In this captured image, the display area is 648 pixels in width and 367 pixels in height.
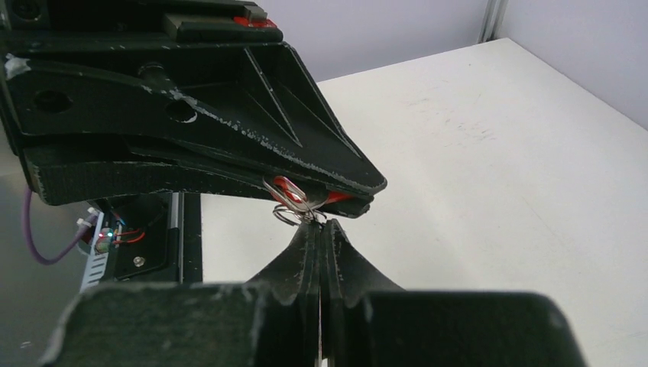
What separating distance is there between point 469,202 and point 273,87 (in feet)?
1.294

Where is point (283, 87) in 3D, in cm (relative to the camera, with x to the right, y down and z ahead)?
(-1.6, -4.6, 15.8)

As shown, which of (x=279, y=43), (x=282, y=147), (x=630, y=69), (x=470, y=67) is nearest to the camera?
(x=282, y=147)

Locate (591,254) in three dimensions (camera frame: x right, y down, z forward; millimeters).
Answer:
(337, 88, 395)

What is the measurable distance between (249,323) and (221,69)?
12.9 centimetres

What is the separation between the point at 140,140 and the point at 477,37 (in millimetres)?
842

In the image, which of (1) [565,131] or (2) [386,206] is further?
(1) [565,131]

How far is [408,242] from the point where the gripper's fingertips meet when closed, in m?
0.315

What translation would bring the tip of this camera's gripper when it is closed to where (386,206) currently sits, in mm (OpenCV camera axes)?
(100, 15, 326)

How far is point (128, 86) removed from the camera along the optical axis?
0.335 ft

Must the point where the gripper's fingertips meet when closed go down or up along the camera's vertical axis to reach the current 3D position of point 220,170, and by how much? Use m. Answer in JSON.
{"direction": "up", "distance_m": 0.023}

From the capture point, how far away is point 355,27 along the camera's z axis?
68.6 cm

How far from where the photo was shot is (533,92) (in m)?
0.600

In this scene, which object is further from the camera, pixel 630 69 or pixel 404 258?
pixel 630 69

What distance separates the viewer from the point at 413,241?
434 mm

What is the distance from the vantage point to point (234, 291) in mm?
33

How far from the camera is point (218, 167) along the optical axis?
0.132 meters

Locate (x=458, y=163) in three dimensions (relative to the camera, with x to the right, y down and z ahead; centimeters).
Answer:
(22.0, -3.1, 51.2)

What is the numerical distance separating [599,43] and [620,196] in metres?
0.278

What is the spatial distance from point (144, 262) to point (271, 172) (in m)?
0.400

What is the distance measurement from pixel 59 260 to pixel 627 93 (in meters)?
0.921

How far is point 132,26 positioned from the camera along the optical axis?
126 mm

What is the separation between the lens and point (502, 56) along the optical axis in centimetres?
68.7

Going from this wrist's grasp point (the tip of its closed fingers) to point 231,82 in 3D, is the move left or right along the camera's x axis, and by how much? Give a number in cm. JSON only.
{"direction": "left", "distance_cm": 3.7}

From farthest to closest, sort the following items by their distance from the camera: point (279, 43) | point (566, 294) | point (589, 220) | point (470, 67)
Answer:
point (470, 67), point (589, 220), point (566, 294), point (279, 43)

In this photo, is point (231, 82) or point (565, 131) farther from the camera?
point (565, 131)

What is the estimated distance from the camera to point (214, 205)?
0.511 m
